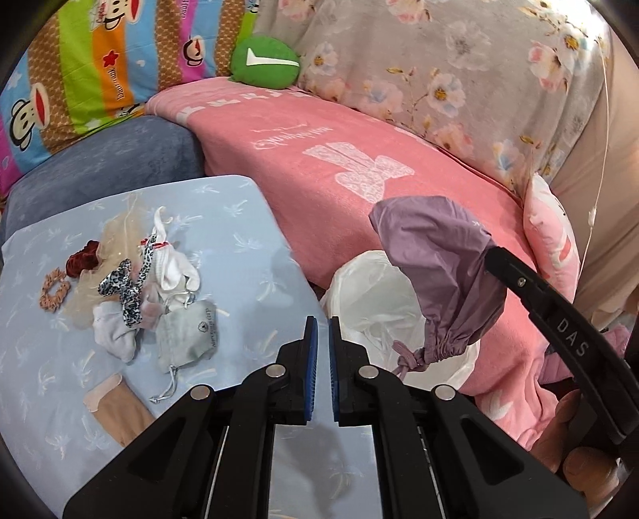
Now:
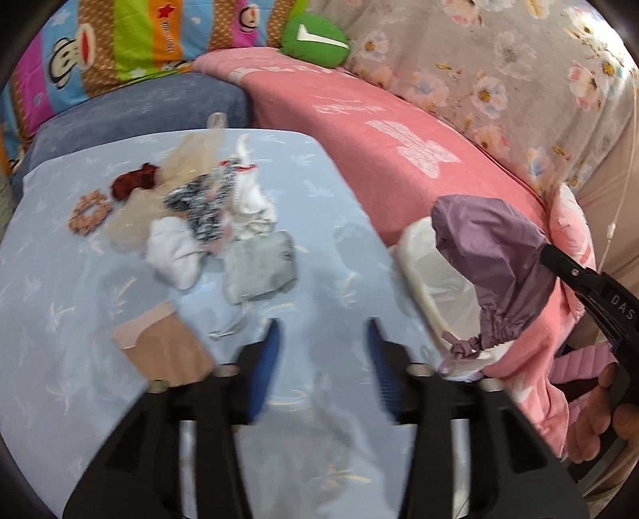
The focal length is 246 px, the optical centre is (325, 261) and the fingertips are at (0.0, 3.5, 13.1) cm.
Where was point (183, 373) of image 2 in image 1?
[132, 430]
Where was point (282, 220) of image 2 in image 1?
[208, 284]
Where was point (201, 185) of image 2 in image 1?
[124, 270]
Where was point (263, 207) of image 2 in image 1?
[184, 277]
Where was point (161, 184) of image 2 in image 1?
[101, 264]
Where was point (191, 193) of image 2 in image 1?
[117, 279]
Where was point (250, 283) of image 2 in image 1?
[175, 354]
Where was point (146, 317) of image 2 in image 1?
[104, 386]
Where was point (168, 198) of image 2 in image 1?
[101, 287]
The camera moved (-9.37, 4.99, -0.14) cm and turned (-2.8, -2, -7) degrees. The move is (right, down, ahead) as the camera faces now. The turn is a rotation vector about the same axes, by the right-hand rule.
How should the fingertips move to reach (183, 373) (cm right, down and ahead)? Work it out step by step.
Match in image 1: (132, 430)
Lens distortion: too large to triangulate
Depth ≈ 16.7 cm
Right of the camera ≈ -12.0 cm
Down from the camera ≈ 9.5 cm
Offset = (right, down, depth) - fingertips = (-12.0, 9.5, 16.7) - (0.0, 3.5, 13.1) = (-12.0, 6.0, 3.6) cm
Would closing now pinch that exact spot? no
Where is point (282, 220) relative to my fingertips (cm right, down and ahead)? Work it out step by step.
Match in image 1: (208, 284)
Lens distortion: too large to triangulate
Depth ≈ 31.1 cm
Right of the camera = (x - centre x) × depth / focal length = (282 - 325) × 31.1 / 246 = -5.4 cm
Down from the camera = (y - centre y) × depth / focal length = (220 - 261) × 31.1 / 246 = -5.2 cm
Offset = (right, down, depth) - fingertips = (-5.4, -5.2, 31.1) - (0.0, 3.5, 13.1) = (-5.4, -8.7, 18.0) cm
Would closing now pinch that exact spot? no
